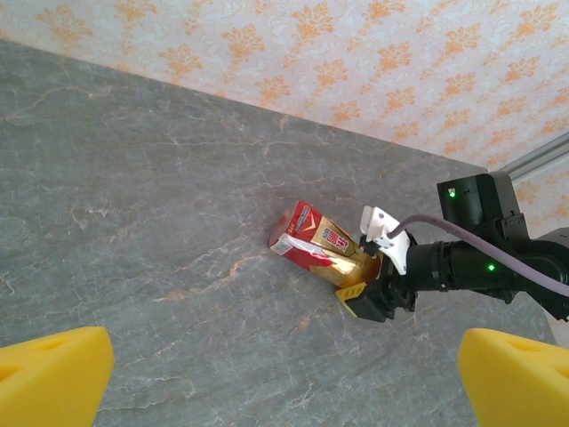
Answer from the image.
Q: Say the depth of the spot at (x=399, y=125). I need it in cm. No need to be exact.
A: Roughly 66 cm.
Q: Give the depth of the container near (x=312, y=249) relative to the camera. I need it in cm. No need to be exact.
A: 43 cm or so.
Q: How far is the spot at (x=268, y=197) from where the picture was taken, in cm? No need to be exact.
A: Roughly 50 cm.
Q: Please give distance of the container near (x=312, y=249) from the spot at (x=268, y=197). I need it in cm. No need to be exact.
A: It comes to 11 cm.
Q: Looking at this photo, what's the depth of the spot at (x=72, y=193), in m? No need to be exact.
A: It's about 0.38 m away.
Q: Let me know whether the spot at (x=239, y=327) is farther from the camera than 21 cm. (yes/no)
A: yes
